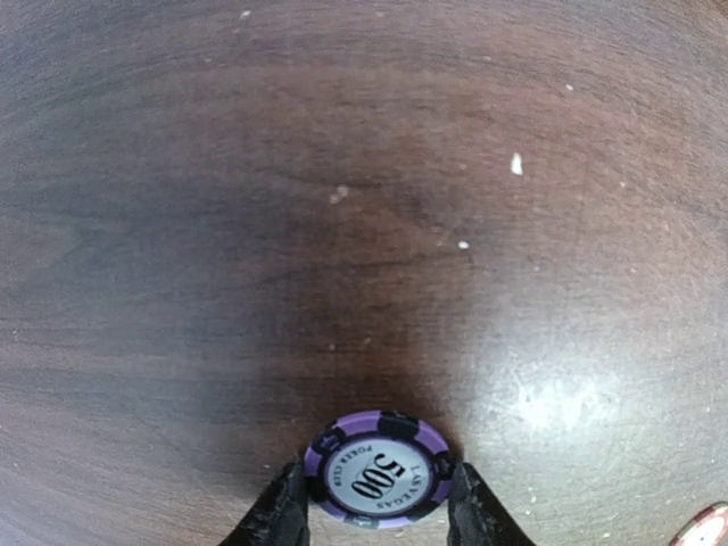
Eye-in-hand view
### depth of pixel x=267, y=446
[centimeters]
9.3 cm

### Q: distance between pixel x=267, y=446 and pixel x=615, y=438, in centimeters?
10.0 cm

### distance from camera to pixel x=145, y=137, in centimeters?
7.7 cm

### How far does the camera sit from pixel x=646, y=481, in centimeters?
9.6 cm

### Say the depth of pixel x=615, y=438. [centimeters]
9.1 cm

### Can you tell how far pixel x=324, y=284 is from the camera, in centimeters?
8.3 cm

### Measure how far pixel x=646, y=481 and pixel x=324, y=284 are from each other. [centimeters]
12.4 cm

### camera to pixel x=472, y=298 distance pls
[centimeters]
8.3 cm

